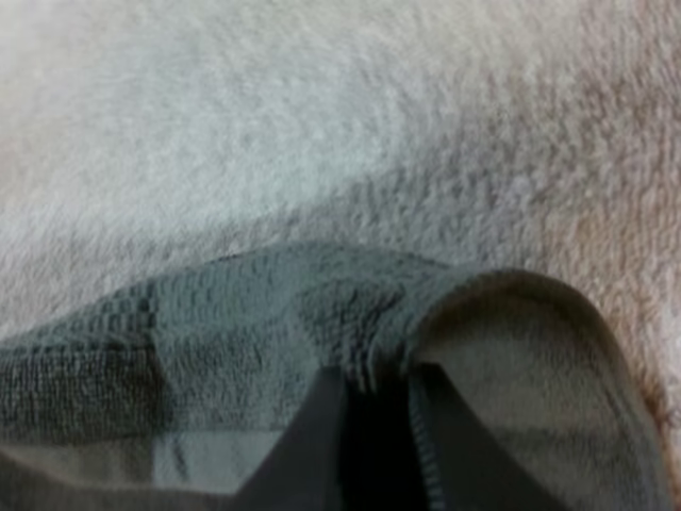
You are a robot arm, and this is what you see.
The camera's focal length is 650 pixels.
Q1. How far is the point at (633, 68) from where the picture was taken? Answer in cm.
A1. Maybe 16.5 cm.

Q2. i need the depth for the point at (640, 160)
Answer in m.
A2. Roughly 0.167 m from the viewpoint.

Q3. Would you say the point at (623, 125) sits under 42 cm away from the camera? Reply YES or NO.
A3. YES

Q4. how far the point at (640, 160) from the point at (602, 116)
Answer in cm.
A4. Just about 1.5 cm.

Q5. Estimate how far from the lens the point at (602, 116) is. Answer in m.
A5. Depth: 0.170 m.

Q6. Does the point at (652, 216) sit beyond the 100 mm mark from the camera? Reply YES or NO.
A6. YES

